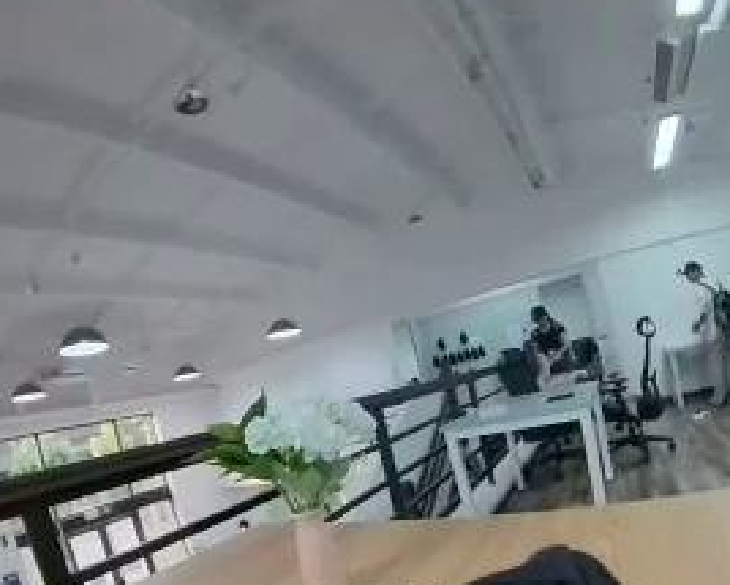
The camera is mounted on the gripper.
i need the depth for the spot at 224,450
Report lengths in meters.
Maybe 0.512 meters.

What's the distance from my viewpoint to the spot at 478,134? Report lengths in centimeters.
The depth is 439.8 centimeters.

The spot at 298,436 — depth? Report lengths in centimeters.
43.7 centimeters, roughly.

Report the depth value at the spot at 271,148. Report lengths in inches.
It's 163.6 inches away.

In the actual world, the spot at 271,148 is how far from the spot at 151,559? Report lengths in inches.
Straight line: 154.0 inches.

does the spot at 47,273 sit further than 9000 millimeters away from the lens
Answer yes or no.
no

